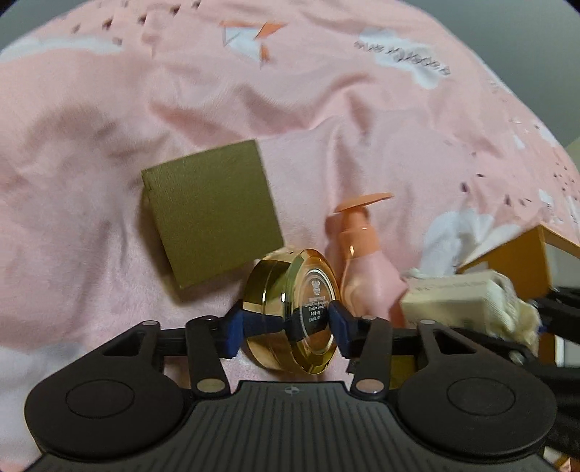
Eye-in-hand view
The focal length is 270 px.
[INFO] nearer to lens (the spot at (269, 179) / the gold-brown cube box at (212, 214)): gold-brown cube box at (212, 214)
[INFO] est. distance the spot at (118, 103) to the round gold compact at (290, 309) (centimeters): 14.5
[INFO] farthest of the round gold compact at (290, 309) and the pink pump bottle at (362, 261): pink pump bottle
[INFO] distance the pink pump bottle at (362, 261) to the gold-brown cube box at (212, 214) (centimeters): 10.2
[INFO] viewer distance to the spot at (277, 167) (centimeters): 17.5
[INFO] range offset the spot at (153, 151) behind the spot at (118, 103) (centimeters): 2.6
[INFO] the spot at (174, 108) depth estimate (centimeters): 15.3
